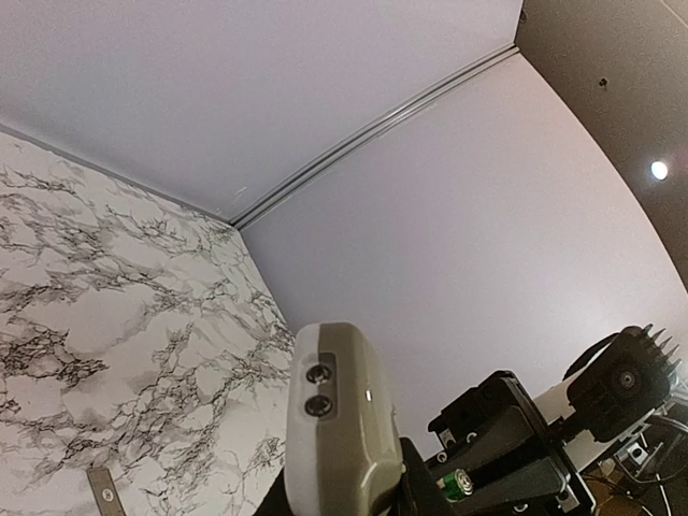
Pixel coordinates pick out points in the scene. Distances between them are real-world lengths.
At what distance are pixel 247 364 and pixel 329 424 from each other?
0.569 m

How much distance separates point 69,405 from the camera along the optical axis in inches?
9.60

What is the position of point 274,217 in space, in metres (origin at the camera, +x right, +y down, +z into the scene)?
(-0.202, -0.128, 0.949)

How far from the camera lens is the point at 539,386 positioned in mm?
749

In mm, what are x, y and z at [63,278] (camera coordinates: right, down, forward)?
(-318, 15, 316)

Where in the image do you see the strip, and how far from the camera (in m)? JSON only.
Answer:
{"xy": [100, 498], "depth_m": 0.213}

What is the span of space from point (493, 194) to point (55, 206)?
0.872 metres

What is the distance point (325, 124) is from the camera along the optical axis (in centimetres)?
80.2

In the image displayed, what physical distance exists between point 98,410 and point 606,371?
1.296 feet

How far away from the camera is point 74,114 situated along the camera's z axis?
0.393 meters

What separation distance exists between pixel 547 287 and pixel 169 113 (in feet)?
2.841

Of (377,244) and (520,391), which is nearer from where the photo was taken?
(520,391)

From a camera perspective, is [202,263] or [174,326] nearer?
[174,326]

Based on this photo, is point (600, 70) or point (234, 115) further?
point (600, 70)

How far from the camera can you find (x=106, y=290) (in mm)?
375

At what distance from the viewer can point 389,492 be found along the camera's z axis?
6.2cm

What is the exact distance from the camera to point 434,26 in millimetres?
668

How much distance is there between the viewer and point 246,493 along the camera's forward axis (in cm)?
38.0
